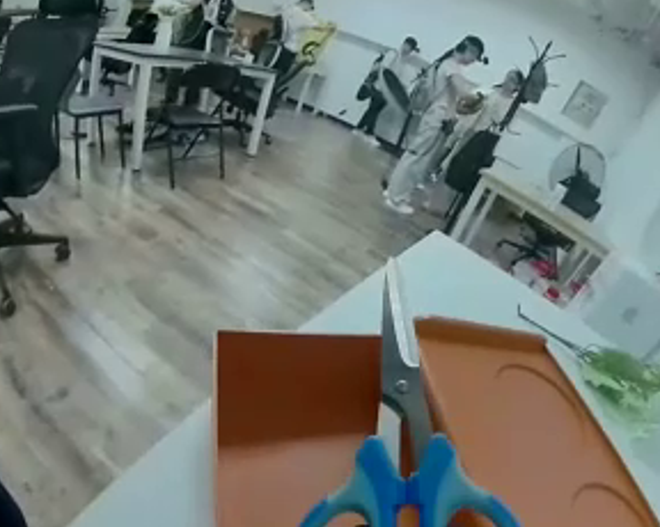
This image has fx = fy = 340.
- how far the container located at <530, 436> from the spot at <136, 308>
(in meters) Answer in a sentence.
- In the real scene, the container located at <530, 436> and the spot at <136, 308> are separated by 1.41 metres, point to point.
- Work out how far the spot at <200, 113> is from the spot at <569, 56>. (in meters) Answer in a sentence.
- The segment joining the spot at <200, 113> and the spot at <569, 56> has a length of 4.45 metres.
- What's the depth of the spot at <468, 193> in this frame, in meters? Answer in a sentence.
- The estimated depth of the spot at <468, 193> from the camera is 2.50 metres.
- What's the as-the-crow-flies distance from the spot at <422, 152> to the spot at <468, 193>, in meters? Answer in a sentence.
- The Euclidean distance from the spot at <422, 152> to the spot at <468, 193> measures 0.64 metres.
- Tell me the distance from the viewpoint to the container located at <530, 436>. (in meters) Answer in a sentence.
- From the viewpoint of this photo, the container located at <530, 436> is 0.17 metres away.
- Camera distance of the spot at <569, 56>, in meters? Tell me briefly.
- The camera depth at the spot at <569, 56> is 3.75 metres.
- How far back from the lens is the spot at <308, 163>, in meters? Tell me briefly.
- The camera depth at the spot at <308, 163> is 3.23 metres.
